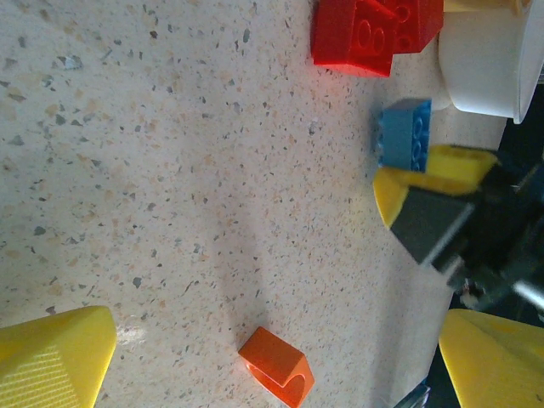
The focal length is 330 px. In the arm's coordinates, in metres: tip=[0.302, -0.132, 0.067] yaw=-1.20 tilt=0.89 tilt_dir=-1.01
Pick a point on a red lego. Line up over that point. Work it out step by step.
Red lego: at (355, 30)
Going straight down, the gripper lands at: (163, 261)
Offset right in the picture ≈ 0.095 m
Offset up in the picture ≈ 0.090 m
Picture right, in the arm's axes = (cos(yaw), sin(yaw)) = (cos(-1.20), sin(-1.20)) = (0.362, -0.932)
Picture up, in the arm's axes = (-sin(yaw), cos(yaw)) = (0.932, 0.362)
Move = offset right * picture right + offset up * picture up = 0.095 * (0.362, -0.932) + 0.090 * (0.932, 0.362) = (0.118, -0.056) m
Target = tip + move = (0.302, -0.132) + (0.118, -0.056) = (0.420, -0.188) m
Length of the move = sqrt(0.118^2 + (-0.056)^2) = 0.131 m
Lined up before the move (within 0.02 m)? 0.131 >= 0.02, so no
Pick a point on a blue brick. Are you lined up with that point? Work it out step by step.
Blue brick: at (405, 122)
Going straight down, the gripper lands at: (163, 261)
Offset right in the picture ≈ 0.164 m
Offset up in the picture ≈ 0.044 m
Picture right, in the arm's axes = (cos(yaw), sin(yaw)) = (cos(-1.20), sin(-1.20)) = (0.362, -0.932)
Picture up, in the arm's axes = (-sin(yaw), cos(yaw)) = (0.932, 0.362)
Move = offset right * picture right + offset up * picture up = 0.164 * (0.362, -0.932) + 0.044 * (0.932, 0.362) = (0.100, -0.137) m
Target = tip + move = (0.302, -0.132) + (0.100, -0.137) = (0.402, -0.269) m
Length of the move = sqrt(0.100^2 + (-0.137)^2) = 0.170 m
Lined up (within 0.02 m)? 0.170 >= 0.02, so no
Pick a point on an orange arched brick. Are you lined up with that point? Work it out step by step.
Orange arched brick: at (278, 365)
Going straight down, the gripper lands at: (163, 261)
Offset right in the picture ≈ 0.042 m
Offset up in the picture ≈ -0.068 m
Picture right, in the arm's axes = (cos(yaw), sin(yaw)) = (cos(-1.20), sin(-1.20)) = (0.362, -0.932)
Picture up, in the arm's axes = (-sin(yaw), cos(yaw)) = (0.932, 0.362)
Move = offset right * picture right + offset up * picture up = 0.042 * (0.362, -0.932) + (-0.068) * (0.932, 0.362) = (-0.048, -0.064) m
Target = tip + move = (0.302, -0.132) + (-0.048, -0.064) = (0.254, -0.196) m
Length of the move = sqrt((-0.048)^2 + (-0.064)^2) = 0.080 m
Lined up (within 0.02 m)? 0.080 >= 0.02, so no
